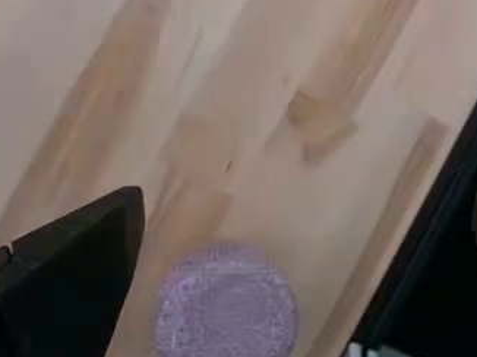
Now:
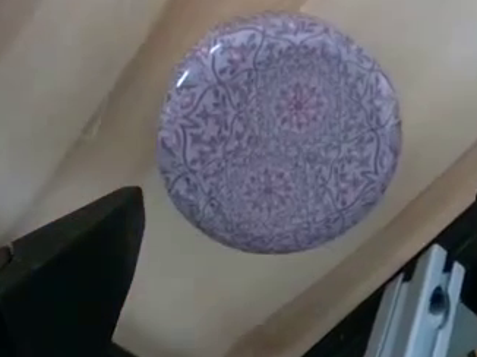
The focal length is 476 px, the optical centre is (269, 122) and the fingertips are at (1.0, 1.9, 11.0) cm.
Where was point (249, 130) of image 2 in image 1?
[208, 329]
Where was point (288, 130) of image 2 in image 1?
[231, 321]
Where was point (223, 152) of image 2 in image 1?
[197, 347]
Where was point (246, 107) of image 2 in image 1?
[203, 317]
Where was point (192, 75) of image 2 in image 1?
[168, 308]
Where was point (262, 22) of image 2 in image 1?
[200, 267]
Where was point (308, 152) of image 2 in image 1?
[245, 330]
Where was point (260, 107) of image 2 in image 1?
[211, 314]
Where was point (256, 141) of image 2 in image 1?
[214, 334]
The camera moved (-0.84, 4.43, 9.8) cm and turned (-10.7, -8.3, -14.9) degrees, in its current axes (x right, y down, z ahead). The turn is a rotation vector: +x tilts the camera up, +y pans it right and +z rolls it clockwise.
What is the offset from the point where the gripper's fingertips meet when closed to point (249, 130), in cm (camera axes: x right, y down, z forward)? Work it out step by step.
Match in image 1: (208, 329)
Lens distortion: small
Corrected for the turn = (208, 329) rotated by (10.7, 8.3, 14.9) degrees = (242, 217)
Shift in y = 217 − 130 = 87 px
Pixels from centre = 217 − 122 = 95 px
Depth = (focal length × move down − pixels from centre × move ahead) ÷ shift = (476 × 4.43 − 95 × 9.8) ÷ 87 = (2108.68 − 931) ÷ 87 = 1177.68 ÷ 87 = 13.5 cm
Right of the camera = (x − centre x) × depth ÷ focal length = (249 − 269) × 13.5 ÷ 476 = -0.6 cm
Down from the camera = (y − centre y) × depth ÷ focal length = (130 − 122) × 13.5 ÷ 476 = 0.2 cm
Offset = (right, down, depth) − fingertips = (-0.6, 0.2, 13.5) − (1.0, 1.9, 11.0) = (-1.6, -1.7, 2.5) cm
Would closing now pinch that exact spot? no
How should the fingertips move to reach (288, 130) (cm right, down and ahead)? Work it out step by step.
Match in image 1: (231, 321)
Lens distortion: small
Corrected for the turn = (231, 321) rotated by (10.7, 8.3, 14.9) degrees = (264, 216)
Shift in y = 216 − 130 = 86 px
Pixels from centre = 216 − 122 = 94 px
Depth = (focal length × move down − pixels from centre × move ahead) ÷ shift = (476 × 4.43 − 94 × 9.8) ÷ 86 = (2108.68 − 921.2) ÷ 86 = 1187.48 ÷ 86 = 13.8 cm
Right of the camera = (x − centre x) × depth ÷ focal length = (288 − 269) × 13.8 ÷ 476 = 0.6 cm
Down from the camera = (y − centre y) × depth ÷ focal length = (130 − 122) × 13.8 ÷ 476 = 0.2 cm
Offset = (right, down, depth) − fingertips = (0.6, 0.2, 13.8) − (1.0, 1.9, 11.0) = (-0.4, -1.7, 2.8) cm
Would closing now pinch that exact spot? no
